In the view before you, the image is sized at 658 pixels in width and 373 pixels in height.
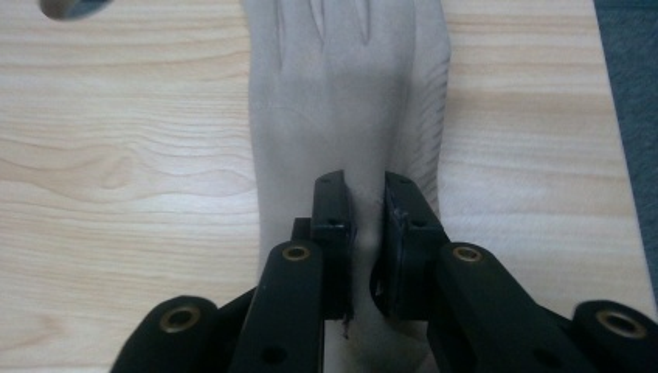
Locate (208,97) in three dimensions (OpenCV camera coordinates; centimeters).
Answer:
(-5.1, -3.8, 14.3)

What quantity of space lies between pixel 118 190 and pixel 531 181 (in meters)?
0.15

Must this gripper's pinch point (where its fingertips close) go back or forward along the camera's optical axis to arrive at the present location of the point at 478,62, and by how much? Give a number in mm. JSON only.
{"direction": "forward", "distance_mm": 22}

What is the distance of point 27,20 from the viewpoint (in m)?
0.17

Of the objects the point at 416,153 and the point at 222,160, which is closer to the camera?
the point at 416,153

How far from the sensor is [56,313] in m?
0.12

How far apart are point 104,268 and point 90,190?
0.109 ft

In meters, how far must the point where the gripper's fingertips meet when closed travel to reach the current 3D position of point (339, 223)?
0.04

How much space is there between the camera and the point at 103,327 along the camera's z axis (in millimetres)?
112

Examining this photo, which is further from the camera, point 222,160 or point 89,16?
point 89,16

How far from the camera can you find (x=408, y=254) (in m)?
0.07

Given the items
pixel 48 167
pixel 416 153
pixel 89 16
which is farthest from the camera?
pixel 89 16

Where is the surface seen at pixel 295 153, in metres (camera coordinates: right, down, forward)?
(-0.009, -0.010, 0.098)

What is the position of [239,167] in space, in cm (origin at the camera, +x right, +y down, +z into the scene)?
(-3.4, -0.7, 12.9)

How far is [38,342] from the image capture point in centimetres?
11.2

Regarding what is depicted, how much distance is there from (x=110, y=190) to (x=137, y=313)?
0.05 m

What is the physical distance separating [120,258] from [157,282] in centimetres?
1.8

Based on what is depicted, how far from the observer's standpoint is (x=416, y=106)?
0.10 meters

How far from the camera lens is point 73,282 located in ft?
0.39

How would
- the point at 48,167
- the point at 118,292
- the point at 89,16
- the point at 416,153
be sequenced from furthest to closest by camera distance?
the point at 89,16 → the point at 48,167 → the point at 118,292 → the point at 416,153

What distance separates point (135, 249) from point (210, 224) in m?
0.03

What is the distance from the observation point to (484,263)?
0.07m

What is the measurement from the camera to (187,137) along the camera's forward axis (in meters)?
0.14

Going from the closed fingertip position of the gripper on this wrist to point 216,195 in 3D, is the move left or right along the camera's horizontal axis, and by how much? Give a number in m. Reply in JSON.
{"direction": "left", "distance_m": 0.050}

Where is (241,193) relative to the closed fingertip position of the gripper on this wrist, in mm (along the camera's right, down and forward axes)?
(-41, -4, 12)

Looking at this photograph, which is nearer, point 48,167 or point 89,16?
point 48,167

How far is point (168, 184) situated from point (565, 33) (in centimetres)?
16.9
